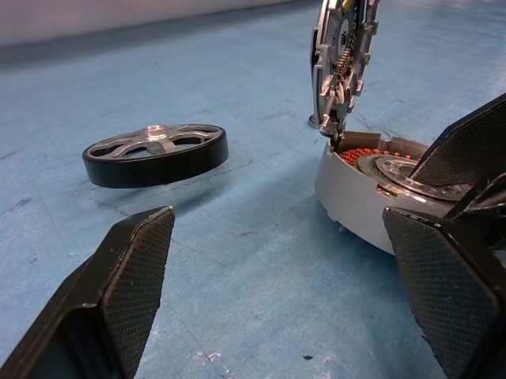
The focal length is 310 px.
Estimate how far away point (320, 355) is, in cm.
11.8
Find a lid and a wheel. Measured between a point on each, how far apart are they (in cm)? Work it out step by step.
Lid: at (343, 15), depth ≈ 12.5 cm
Wheel: at (156, 154), depth ≈ 16.0 cm
Offset in the image plane ≈ 10.1 cm
Depth offset = 16.0 − 12.5 = 3.5 cm
Total distance = √(offset in the image plane² + depth offset²) = √(10.1² + 3.5²) = 10.7 cm
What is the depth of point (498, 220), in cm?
10.5
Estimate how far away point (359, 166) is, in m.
0.140
